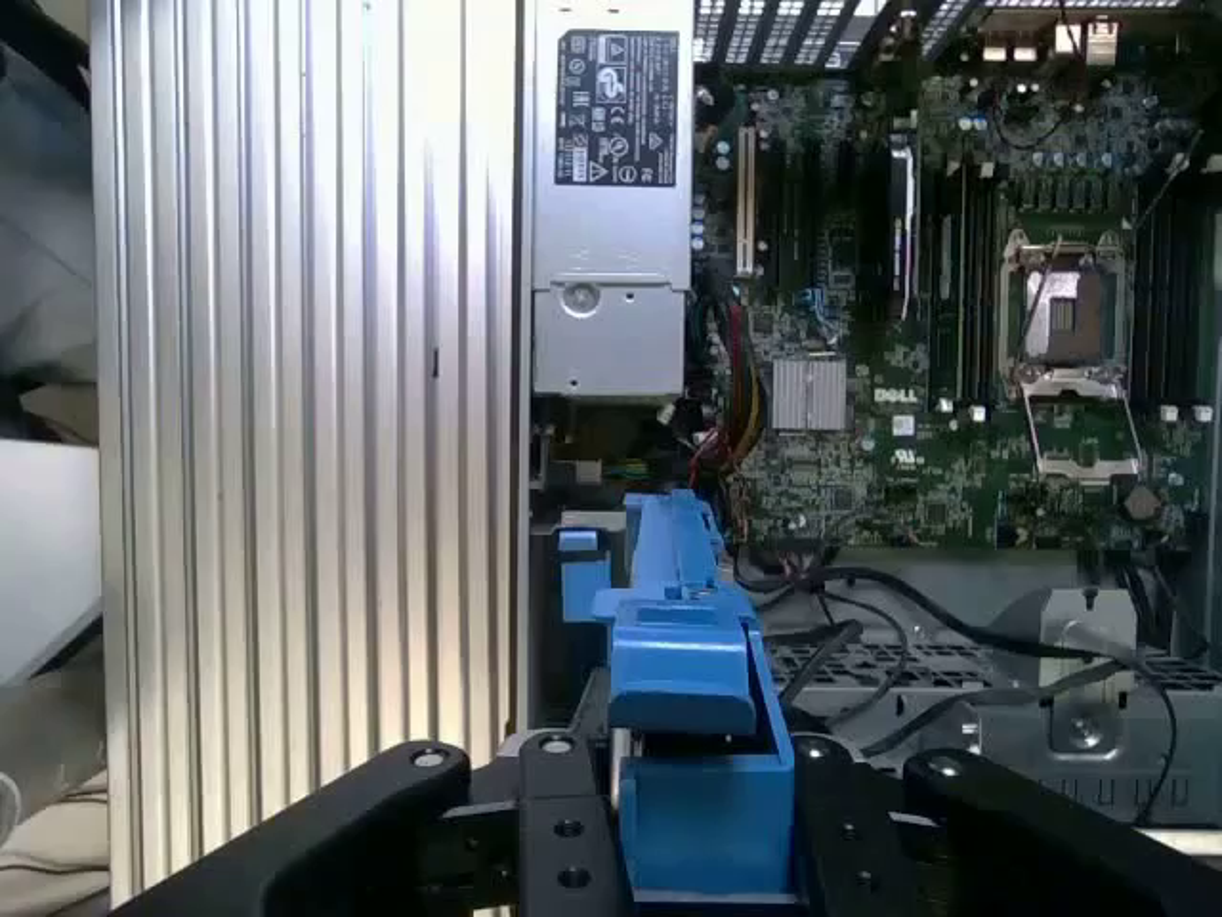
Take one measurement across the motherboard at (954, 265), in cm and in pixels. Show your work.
Actual size ≈ 28.2 cm
Opposite edges: (952, 547), (957, 77)
Size in pixels = √((957 − 952)² + (547 − 77)²) = 470 px
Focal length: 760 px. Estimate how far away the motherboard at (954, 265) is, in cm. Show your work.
Distance = focal length × actual size ÷ size in pixels = 760 × 28.2 ÷ 470 = 45.6 cm
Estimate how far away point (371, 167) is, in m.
0.48
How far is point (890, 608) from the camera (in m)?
0.47
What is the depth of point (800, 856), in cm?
9.1
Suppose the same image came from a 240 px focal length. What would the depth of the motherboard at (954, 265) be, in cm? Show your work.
Distance = focal length × actual size ÷ size in pixels = 240 × 28.2 ÷ 470 = 14.4 cm
